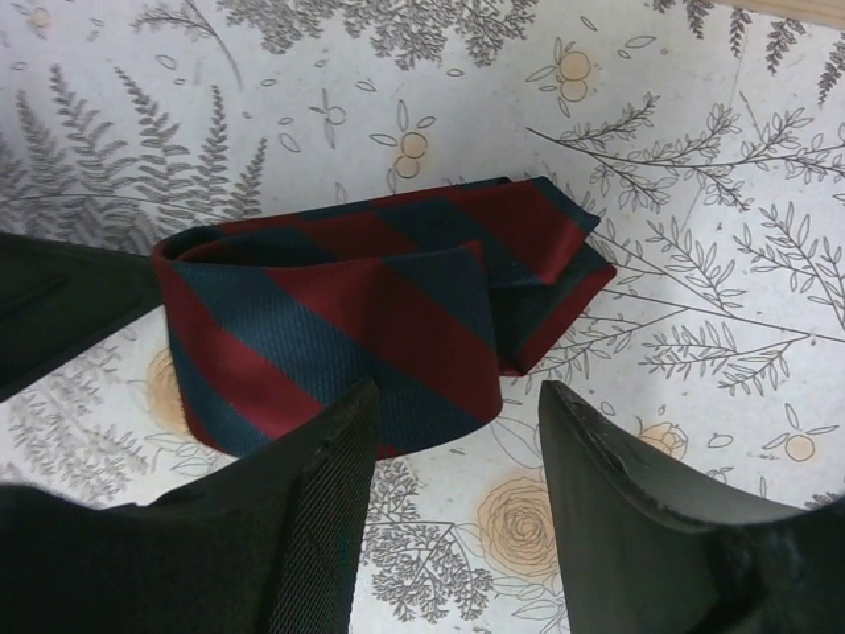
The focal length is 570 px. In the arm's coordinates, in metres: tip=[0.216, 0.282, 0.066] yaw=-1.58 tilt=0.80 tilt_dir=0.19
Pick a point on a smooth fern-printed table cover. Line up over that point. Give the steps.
Smooth fern-printed table cover: at (782, 151)
Spot straight below the gripper: (467, 386)
Offset right in the picture ≈ 0.093 m
Offset up in the picture ≈ 0.070 m
Picture right, in the arm's axes = (cos(yaw), sin(yaw)) = (cos(-1.58), sin(-1.58)) = (-0.009, -1.000)
Picture up, in the arm's axes = (-sin(yaw), cos(yaw)) = (1.000, -0.009)
Move = offset right × picture right + offset up × picture up = 0.093 × (-0.009, -1.000) + 0.070 × (1.000, -0.009) = (0.069, -0.094) m
Target = tip + move = (0.216, 0.282) + (0.069, -0.094) = (0.285, 0.188) m
Length of the move = √(0.069² + (-0.094)²) = 0.117 m
Lined up before moving (within 0.02 m)? 0.117 ≥ 0.02, so no
